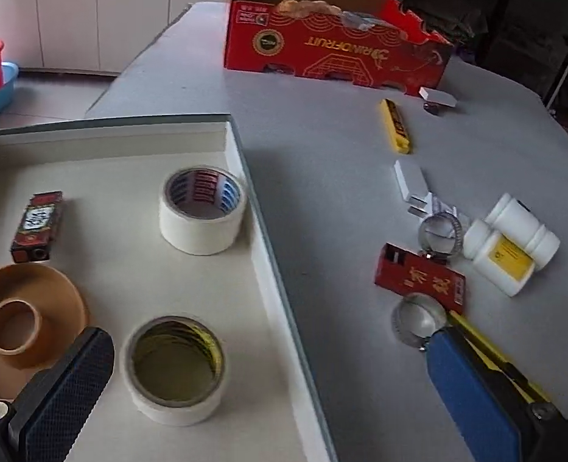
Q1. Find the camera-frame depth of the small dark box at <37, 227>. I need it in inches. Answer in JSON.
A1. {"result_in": 7.4}

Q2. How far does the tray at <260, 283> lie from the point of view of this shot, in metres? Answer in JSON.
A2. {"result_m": 0.216}

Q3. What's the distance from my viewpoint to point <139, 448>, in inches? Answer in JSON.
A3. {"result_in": 5.6}

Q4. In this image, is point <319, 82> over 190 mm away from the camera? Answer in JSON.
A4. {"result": true}

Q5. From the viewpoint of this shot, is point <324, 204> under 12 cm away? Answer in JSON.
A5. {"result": false}

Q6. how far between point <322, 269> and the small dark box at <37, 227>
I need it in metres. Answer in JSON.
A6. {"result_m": 0.183}

